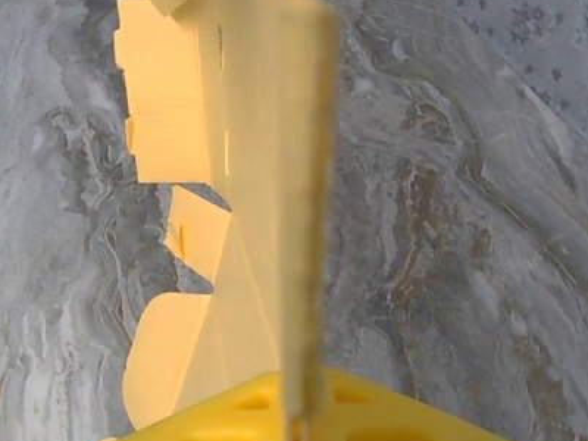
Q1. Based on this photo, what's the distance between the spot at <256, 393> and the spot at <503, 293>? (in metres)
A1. ~0.389 m

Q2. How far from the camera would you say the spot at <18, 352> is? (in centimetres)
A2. It's roughly 35.3 cm from the lens.

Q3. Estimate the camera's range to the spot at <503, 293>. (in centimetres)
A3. Around 43.6 cm.

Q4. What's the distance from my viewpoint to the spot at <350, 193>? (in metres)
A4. The camera is 0.462 m from the spot at <350, 193>.

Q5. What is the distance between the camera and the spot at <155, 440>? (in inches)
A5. Roughly 2.8 in.

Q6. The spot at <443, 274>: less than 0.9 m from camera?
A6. Yes

